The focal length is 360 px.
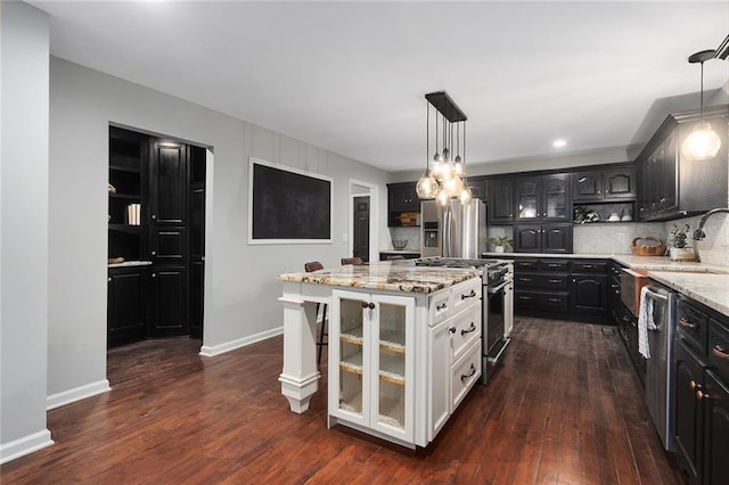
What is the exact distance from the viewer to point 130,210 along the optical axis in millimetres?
4148

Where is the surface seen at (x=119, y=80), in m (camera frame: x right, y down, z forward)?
(-1.96, -1.30, 2.85)

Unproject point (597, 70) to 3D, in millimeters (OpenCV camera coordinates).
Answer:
(1757, -1301, 2689)

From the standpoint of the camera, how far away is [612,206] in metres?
5.28

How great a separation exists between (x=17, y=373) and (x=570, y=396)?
3489 millimetres

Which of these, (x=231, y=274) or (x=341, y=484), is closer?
(x=341, y=484)

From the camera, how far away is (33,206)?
78.8 inches

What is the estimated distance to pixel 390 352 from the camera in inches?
80.5

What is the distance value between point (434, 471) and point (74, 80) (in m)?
3.49

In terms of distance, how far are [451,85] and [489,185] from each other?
330 centimetres

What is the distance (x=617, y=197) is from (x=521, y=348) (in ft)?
9.55

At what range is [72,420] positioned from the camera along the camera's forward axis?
2268mm

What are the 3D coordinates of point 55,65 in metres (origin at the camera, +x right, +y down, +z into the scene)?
(-2.17, -1.25, 2.51)

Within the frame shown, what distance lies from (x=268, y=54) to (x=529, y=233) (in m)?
4.67

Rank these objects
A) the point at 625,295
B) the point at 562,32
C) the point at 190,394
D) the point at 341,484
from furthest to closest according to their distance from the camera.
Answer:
the point at 625,295 > the point at 190,394 > the point at 562,32 > the point at 341,484

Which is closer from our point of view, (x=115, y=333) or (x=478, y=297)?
(x=478, y=297)

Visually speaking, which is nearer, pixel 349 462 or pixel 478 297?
pixel 349 462

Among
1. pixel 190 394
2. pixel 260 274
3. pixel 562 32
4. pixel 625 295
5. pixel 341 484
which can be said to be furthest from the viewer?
pixel 260 274

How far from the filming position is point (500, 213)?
19.2 feet

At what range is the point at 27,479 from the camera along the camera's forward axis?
172 cm

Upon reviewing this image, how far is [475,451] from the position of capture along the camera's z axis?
6.43 ft

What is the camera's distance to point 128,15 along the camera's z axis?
2.07 m

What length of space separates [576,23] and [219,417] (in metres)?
3.28
